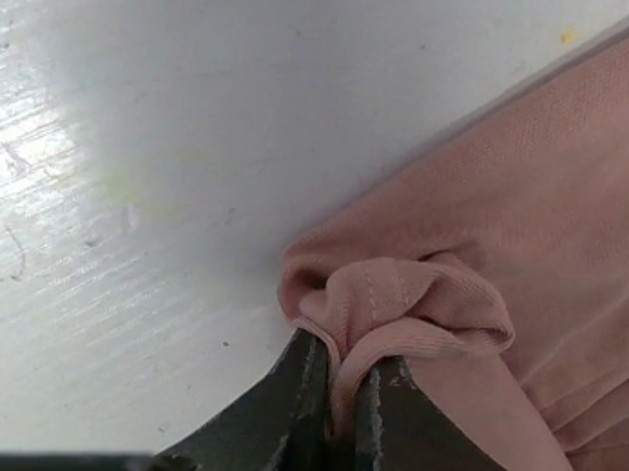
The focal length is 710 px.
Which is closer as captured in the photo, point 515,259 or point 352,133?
point 352,133

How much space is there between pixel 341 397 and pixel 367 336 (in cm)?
2.8

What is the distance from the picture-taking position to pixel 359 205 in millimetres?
148

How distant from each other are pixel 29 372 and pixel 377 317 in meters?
0.075

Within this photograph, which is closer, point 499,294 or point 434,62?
point 434,62

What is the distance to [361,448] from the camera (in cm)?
8.4

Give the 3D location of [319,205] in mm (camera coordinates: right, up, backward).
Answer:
(1, 6, -148)

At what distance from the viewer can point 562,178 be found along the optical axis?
6.02 inches

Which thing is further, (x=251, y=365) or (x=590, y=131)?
(x=251, y=365)

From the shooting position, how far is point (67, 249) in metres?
0.141

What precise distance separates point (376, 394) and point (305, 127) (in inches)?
2.28

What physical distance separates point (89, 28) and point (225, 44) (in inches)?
0.86

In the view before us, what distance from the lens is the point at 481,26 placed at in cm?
13.2

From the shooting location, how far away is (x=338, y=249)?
15.2cm

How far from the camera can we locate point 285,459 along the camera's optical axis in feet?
0.256

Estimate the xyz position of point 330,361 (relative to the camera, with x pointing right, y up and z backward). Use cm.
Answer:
(0.3, -2.1, -11.6)

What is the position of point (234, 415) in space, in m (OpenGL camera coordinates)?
(-0.010, -0.024, -0.093)

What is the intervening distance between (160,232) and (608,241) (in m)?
0.102

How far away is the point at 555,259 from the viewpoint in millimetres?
163

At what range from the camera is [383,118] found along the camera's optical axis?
0.139 metres

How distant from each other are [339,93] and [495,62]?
0.032 m
